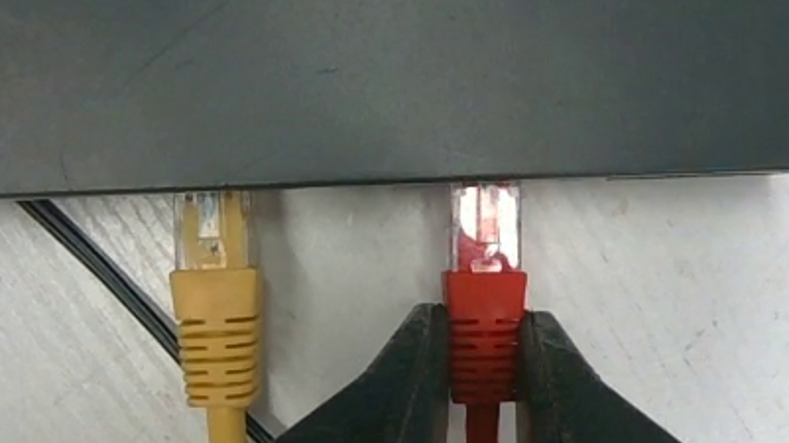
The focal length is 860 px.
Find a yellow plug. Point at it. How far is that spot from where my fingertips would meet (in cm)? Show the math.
Where the fingertips would meet: pixel (481, 326), depth ≈ 14.9 cm
Yellow plug: pixel (213, 280), depth ≈ 13.7 cm
Ahead = object depth - fingertip depth = 13.7 - 14.9 = -1.2 cm
Right of the fingertips ≈ -4.3 cm
Down from the fingertips ≈ -0.9 cm
Distance = √(ahead² + right² + down²) = √((-1.2)² + (-4.3)² + (-0.9)²) = 4.6 cm
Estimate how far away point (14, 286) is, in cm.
14.6
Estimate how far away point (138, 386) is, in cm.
14.9
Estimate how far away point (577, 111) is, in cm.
13.3
